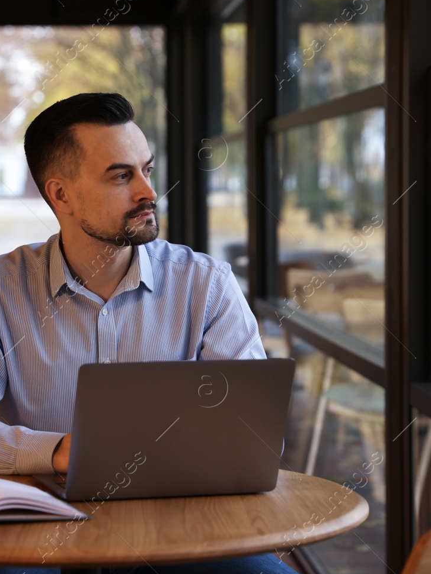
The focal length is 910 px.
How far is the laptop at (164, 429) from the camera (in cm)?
128.3
